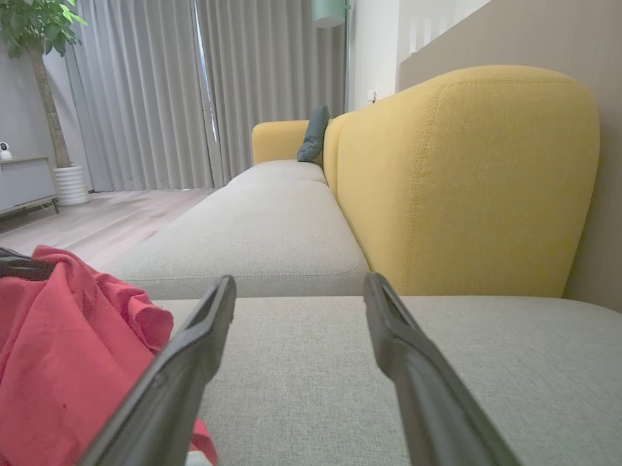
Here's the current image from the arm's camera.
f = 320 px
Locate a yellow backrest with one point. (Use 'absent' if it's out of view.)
<462, 181>

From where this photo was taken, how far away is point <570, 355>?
30.9 centimeters.

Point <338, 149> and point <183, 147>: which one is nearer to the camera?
Point <338, 149> is nearer the lens.

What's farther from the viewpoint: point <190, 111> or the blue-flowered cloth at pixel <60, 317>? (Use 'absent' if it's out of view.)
absent

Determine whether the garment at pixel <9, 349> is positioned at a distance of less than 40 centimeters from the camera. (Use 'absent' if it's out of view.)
Yes.

